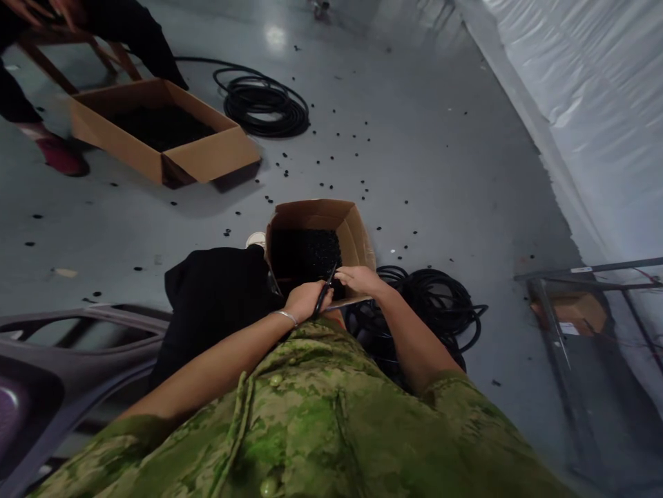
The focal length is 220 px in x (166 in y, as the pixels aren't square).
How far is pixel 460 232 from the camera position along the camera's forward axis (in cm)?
124.0

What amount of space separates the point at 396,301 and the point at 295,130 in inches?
52.68

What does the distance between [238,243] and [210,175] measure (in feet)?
1.28

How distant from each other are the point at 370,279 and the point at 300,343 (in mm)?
188

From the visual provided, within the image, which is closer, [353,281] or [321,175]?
[353,281]

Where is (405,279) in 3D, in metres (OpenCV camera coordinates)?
(0.333, 0.181, 0.958)

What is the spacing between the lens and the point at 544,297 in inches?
43.06

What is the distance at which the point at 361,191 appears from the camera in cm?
117.2

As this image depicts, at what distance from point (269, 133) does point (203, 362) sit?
136.3 cm

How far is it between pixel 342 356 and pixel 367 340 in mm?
631

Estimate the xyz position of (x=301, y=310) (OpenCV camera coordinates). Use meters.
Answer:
(-0.050, 0.141, 0.382)

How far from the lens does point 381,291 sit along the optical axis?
0.40 meters

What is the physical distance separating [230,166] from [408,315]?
101.7 cm

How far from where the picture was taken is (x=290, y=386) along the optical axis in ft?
0.66

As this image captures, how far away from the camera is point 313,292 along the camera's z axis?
1.375ft

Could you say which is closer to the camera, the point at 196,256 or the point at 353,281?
the point at 196,256

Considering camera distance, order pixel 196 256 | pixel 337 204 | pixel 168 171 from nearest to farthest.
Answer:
pixel 196 256, pixel 337 204, pixel 168 171

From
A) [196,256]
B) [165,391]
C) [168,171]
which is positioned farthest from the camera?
[168,171]

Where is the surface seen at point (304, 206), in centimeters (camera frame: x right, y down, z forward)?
(-7.9, -17.6, 68.4)

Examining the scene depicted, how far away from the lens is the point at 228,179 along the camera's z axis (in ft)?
3.37

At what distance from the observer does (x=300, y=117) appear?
4.026 ft

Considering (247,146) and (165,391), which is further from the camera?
(247,146)

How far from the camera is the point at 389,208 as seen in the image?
1.17m
